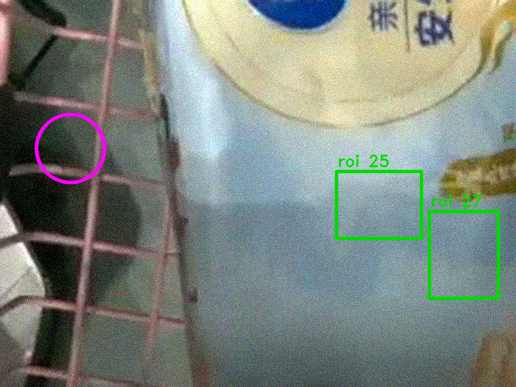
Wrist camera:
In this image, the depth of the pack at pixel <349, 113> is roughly 11.5 centimeters.
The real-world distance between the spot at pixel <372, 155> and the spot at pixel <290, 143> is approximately 1.4 centimeters.
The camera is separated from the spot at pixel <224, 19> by 11.5 centimeters.
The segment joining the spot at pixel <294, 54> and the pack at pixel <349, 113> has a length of 1.3 centimeters.
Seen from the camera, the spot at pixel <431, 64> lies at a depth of 11.6 centimeters.
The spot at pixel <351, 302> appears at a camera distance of 12.0 centimeters.
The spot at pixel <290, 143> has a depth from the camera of 11.6 centimeters.
